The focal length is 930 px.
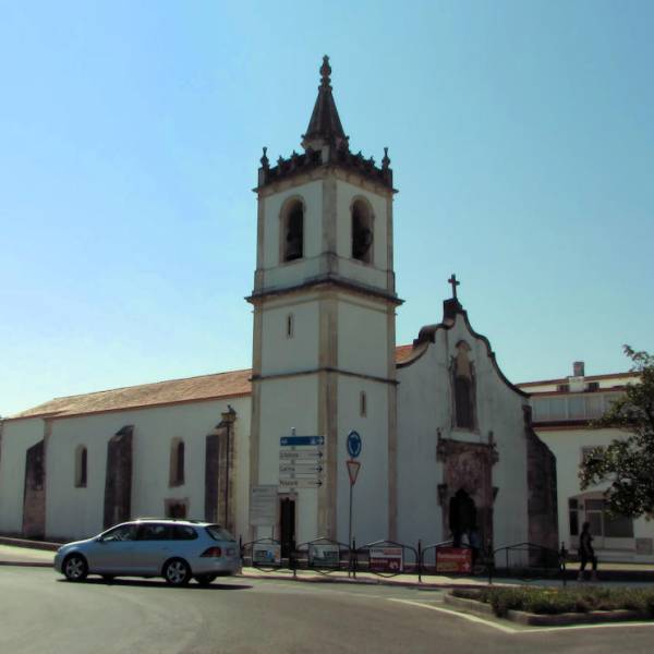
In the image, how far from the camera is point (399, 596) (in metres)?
18.2

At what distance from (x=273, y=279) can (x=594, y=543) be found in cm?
2223

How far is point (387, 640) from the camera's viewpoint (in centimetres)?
1153

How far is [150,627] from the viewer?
12352mm

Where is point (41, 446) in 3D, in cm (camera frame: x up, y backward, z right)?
(-554, -4312, -1323)

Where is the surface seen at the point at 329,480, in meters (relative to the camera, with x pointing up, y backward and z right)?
(-4.79, -29.06, 0.09)

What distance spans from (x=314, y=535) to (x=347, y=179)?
1232 cm

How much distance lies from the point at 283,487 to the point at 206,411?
7.93 metres

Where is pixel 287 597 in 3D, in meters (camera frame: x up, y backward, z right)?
(-4.89, -16.77, -0.72)

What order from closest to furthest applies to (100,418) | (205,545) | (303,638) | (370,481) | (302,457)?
(303,638) → (205,545) → (302,457) → (370,481) → (100,418)

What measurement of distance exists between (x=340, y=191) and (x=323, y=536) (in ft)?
38.7

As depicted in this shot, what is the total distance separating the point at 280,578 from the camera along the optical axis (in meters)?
22.8

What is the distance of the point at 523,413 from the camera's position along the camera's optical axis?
37969 mm

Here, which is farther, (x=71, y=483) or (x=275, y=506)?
(x=71, y=483)

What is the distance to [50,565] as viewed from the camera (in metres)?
26.3

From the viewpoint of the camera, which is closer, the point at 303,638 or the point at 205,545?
the point at 303,638

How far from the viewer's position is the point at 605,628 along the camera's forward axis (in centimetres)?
1292

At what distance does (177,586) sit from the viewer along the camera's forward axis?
19312mm

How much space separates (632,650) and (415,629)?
3.06m

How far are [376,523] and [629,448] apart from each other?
8.40m

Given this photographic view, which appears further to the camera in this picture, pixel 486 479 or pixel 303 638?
pixel 486 479

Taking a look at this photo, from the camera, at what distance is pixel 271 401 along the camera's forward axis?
31484 mm

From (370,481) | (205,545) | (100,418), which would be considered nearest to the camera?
(205,545)
